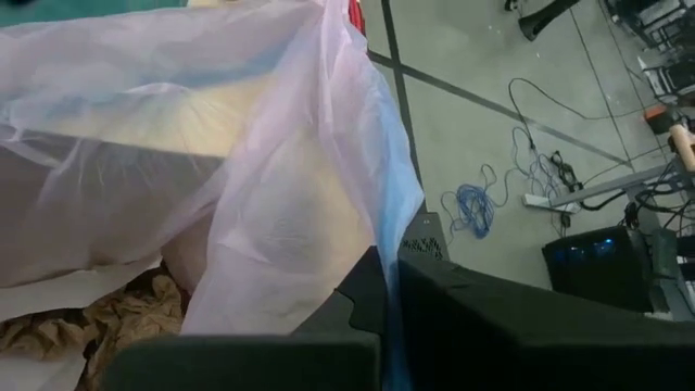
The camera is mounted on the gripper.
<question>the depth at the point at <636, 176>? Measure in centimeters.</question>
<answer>210.8</answer>
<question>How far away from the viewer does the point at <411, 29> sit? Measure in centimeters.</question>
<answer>228.2</answer>
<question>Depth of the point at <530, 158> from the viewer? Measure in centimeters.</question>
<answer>264.4</answer>
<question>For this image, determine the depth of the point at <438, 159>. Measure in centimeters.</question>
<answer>200.4</answer>
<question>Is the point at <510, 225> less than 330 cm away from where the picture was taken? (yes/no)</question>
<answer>Yes.</answer>
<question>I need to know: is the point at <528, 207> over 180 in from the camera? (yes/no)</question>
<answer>No.</answer>
